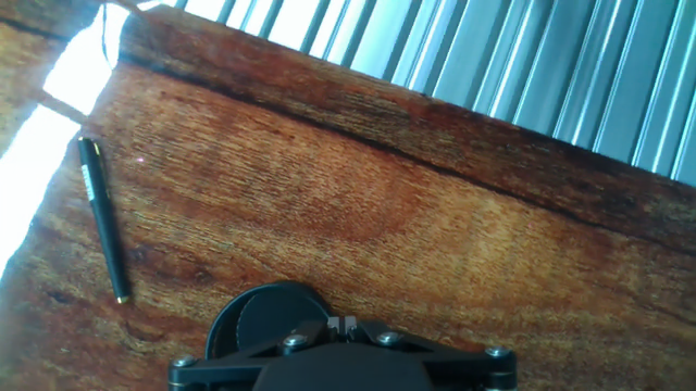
**Question:** Locate a pen with one point.
**Answer:** (103, 217)

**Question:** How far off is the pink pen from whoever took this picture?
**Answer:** There isn't a pink pen in this view.

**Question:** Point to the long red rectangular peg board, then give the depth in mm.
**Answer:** The camera can't see the long red rectangular peg board from here.

